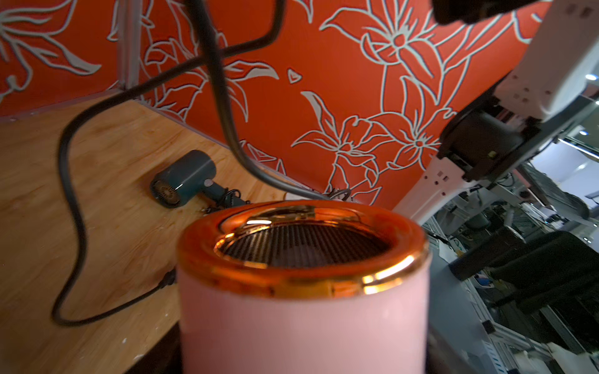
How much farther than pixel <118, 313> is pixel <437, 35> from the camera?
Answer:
Approximately 240 mm.
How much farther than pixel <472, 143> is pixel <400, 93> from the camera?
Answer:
Approximately 277 mm.
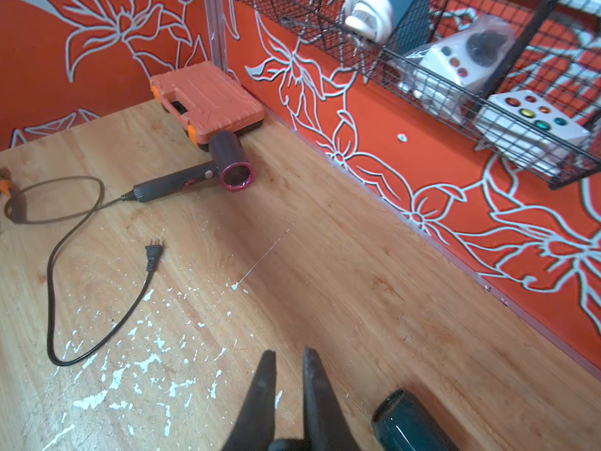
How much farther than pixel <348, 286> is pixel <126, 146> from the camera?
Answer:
Approximately 109 mm.
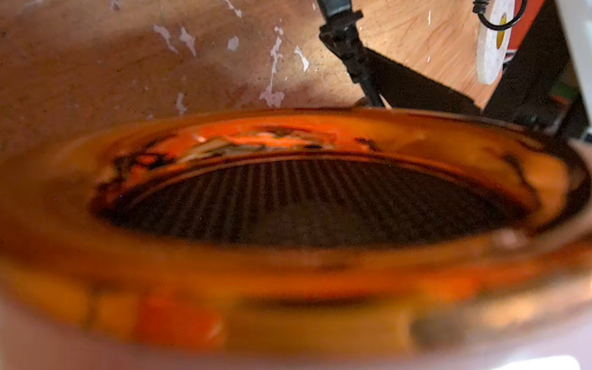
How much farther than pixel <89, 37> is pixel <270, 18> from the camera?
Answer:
Approximately 52 mm.
